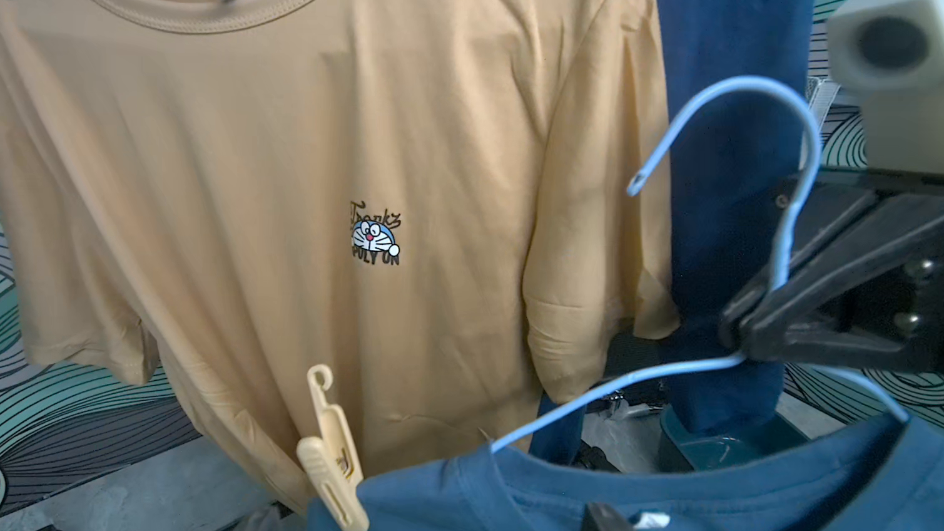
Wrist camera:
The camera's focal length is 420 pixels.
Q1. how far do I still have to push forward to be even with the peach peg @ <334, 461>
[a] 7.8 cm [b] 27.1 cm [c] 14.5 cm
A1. a

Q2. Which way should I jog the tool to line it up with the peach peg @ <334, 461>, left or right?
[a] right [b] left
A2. b

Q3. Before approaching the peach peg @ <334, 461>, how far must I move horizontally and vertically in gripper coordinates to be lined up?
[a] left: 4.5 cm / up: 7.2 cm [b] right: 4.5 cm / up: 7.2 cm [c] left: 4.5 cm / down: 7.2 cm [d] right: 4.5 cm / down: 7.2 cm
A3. c

